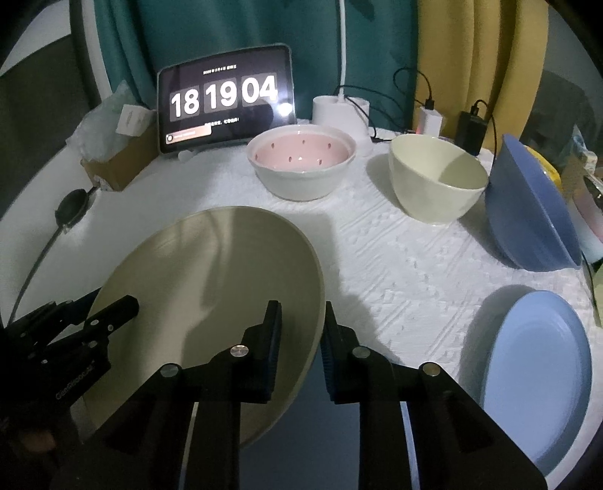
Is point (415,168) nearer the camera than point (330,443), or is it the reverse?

Point (330,443).

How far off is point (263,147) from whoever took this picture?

~264 millimeters.

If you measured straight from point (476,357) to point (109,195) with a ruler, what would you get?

~554 millimeters.

